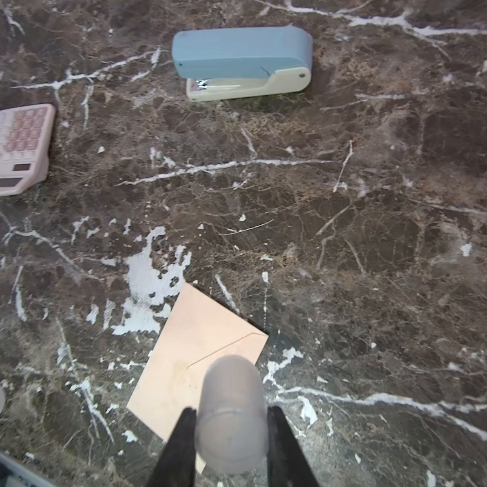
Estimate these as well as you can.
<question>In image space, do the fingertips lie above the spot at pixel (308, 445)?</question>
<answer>yes</answer>
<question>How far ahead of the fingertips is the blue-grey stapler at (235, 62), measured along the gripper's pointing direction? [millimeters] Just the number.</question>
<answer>273</answer>
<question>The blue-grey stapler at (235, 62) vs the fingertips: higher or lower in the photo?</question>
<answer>higher</answer>
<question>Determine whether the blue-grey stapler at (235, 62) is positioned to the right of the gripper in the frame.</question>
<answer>yes</answer>
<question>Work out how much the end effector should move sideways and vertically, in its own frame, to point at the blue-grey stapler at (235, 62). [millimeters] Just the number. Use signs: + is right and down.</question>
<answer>(11, -116)</answer>
